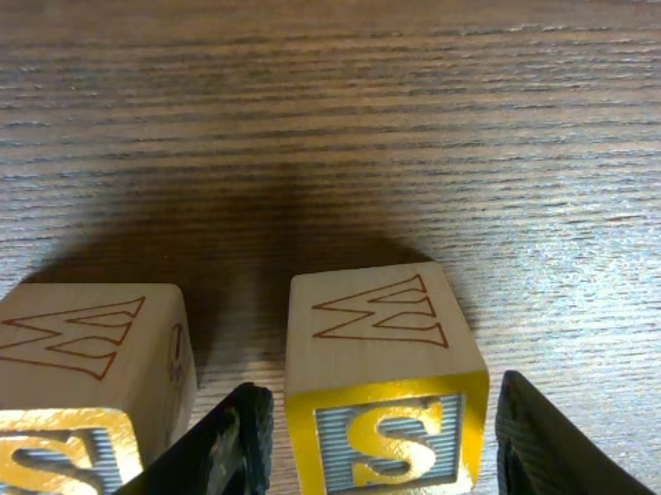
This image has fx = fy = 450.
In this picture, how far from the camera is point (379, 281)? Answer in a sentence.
From where the picture was taken, point (379, 281) is about 8.4cm away.
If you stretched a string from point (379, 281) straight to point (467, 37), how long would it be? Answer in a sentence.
Going straight from point (379, 281) to point (467, 37) covers 4.4cm.
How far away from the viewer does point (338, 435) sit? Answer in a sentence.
The range from the camera to point (338, 435) is 6.8cm.
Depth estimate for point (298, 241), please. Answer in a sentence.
From where the picture was taken, point (298, 241) is about 8.6cm away.
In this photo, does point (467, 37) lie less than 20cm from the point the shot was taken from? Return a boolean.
true
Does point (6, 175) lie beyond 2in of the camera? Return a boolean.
true
